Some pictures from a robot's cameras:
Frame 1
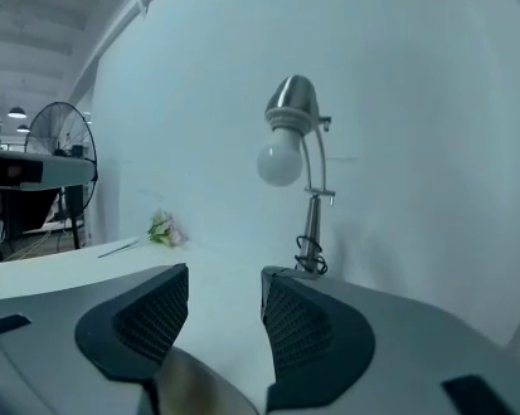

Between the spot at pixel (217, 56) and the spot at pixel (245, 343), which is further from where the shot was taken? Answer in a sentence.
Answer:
The spot at pixel (217, 56) is more distant.
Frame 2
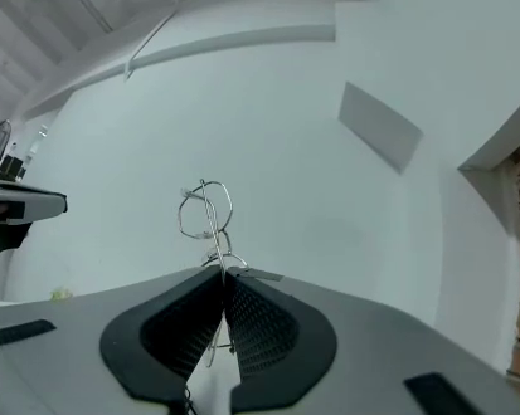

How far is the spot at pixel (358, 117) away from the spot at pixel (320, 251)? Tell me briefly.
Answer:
approx 34.2 cm
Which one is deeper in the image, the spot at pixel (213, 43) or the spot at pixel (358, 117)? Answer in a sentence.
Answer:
The spot at pixel (213, 43) is further away.
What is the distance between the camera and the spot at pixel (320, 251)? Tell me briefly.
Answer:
43.1 cm.
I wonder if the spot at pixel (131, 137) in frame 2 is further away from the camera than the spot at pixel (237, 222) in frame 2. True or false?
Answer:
true
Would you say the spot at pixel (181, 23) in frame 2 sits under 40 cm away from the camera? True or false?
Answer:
false
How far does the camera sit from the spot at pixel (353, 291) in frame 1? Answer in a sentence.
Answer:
It's roughly 7.9 cm from the lens.
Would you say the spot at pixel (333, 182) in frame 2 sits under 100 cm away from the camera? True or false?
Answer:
true
